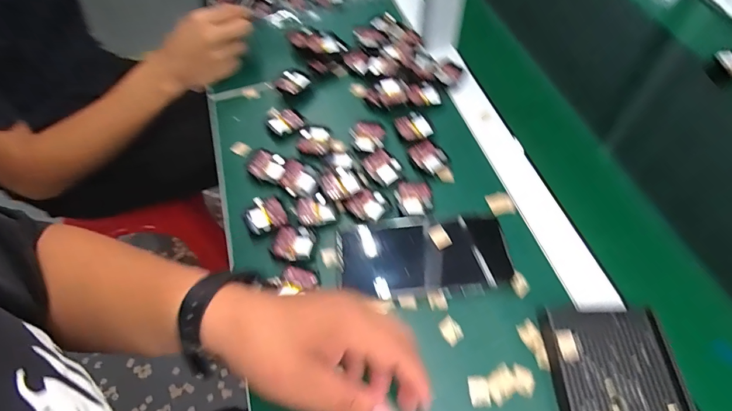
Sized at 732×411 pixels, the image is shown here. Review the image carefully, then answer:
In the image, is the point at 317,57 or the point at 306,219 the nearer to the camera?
the point at 306,219

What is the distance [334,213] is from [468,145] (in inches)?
6.81

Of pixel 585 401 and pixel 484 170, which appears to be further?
pixel 484 170

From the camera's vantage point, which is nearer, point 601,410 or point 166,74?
point 601,410

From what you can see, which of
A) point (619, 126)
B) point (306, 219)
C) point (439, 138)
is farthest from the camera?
point (619, 126)

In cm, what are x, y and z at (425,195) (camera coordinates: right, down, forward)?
(6.4, -1.1, 43.8)

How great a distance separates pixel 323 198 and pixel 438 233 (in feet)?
0.416

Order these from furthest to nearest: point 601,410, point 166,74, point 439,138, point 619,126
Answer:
point 619,126 → point 166,74 → point 439,138 → point 601,410

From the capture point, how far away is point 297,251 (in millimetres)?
413

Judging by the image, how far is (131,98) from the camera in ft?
1.834

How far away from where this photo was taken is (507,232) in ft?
1.332

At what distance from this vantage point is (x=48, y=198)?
24.04 inches

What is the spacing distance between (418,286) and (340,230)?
0.322 feet

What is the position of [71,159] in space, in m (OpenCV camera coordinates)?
(-0.420, -0.066, 0.586)

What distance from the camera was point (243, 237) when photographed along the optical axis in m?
0.430

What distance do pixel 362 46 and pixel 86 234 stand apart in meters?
0.400

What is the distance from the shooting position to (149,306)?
325 millimetres

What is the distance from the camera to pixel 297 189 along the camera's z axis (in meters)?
0.453

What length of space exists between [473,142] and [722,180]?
26.00 inches

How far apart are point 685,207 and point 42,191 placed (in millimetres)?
1169

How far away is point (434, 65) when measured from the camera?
1.803 ft

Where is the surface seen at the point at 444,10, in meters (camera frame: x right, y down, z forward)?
(0.101, -0.253, 0.534)

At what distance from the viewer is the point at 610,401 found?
0.317 metres
